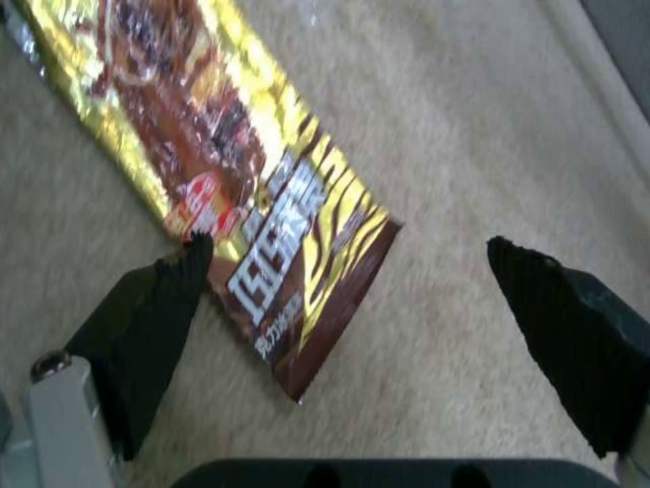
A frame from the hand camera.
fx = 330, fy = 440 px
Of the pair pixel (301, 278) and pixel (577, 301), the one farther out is pixel (301, 278).
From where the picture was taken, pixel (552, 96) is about 36.1 cm away.
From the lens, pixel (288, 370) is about 12.3 cm away.
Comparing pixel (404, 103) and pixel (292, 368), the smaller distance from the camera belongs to pixel (292, 368).
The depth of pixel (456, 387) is 17.8 cm.
